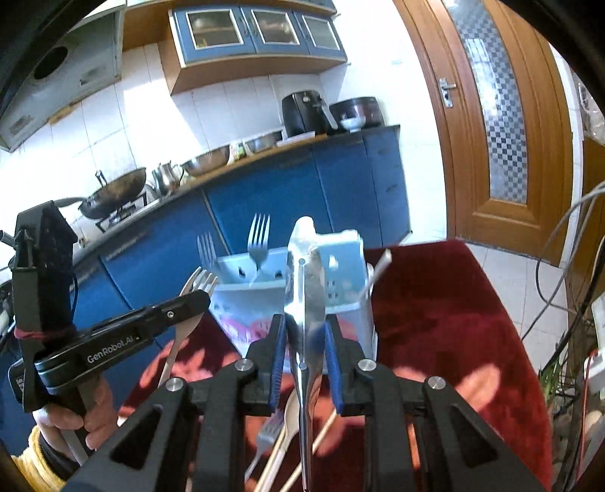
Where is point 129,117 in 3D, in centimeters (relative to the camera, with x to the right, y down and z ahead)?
(-85.8, -72.1, 73.1)

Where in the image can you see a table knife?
[308,303]

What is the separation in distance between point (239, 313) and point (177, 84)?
1.16m

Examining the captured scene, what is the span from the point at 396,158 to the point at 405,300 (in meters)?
1.29

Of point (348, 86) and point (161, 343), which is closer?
point (161, 343)

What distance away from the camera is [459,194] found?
45.67 inches

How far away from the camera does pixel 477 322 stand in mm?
241

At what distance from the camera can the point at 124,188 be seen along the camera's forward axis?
0.59 meters

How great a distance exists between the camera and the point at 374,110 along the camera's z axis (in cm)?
113.6

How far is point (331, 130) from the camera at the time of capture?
1.06m

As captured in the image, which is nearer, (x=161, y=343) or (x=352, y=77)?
(x=161, y=343)

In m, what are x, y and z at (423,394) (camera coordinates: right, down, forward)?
(0.043, 0.048, 0.066)

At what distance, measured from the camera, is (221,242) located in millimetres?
728

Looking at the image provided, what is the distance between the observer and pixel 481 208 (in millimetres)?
1088

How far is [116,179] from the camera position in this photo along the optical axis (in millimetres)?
545

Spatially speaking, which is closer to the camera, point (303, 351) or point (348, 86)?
point (303, 351)

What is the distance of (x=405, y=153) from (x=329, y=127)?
0.59 m

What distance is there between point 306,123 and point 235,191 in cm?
63.3
